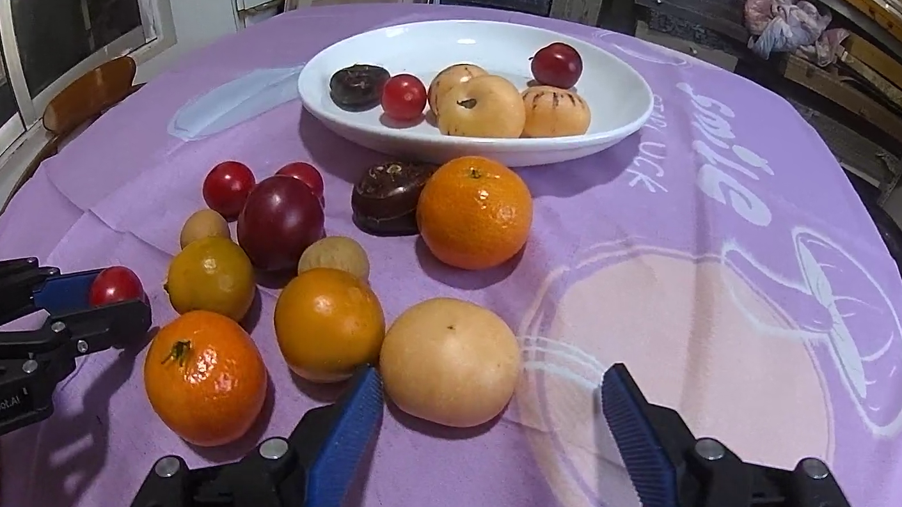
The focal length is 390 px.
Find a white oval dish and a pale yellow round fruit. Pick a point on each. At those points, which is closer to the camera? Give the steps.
White oval dish: at (419, 48), depth ≈ 31.8 cm
Pale yellow round fruit: at (448, 357), depth ≈ 10.9 cm
Compare the depths: 10.9 < 31.8
Closer to the camera: pale yellow round fruit
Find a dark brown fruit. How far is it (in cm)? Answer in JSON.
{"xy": [356, 89], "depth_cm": 23.2}
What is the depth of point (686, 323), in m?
0.159
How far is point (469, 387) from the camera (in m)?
0.109
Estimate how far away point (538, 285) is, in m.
0.158
